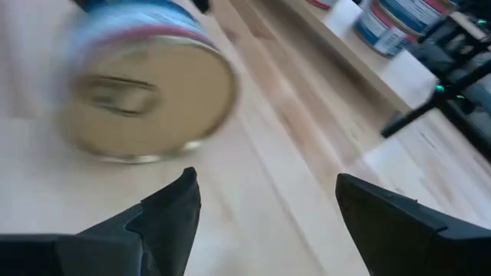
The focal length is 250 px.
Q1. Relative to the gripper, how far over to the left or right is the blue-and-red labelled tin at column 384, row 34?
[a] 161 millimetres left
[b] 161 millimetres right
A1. b

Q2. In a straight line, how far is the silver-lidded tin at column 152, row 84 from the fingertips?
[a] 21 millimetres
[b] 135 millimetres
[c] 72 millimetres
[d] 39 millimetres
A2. c

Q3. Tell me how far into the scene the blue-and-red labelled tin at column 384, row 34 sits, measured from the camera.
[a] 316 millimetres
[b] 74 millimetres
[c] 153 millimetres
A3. a

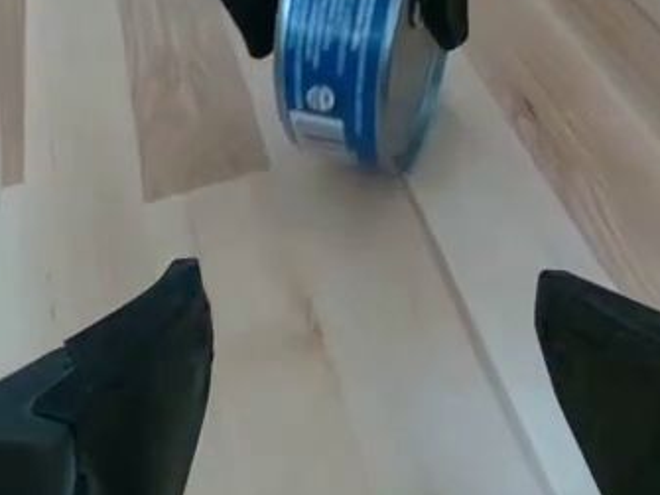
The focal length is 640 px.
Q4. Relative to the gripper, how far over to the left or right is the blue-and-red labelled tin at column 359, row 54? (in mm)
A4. 2 millimetres left.

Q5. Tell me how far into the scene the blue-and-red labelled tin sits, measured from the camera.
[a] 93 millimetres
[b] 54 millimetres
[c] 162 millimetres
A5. c

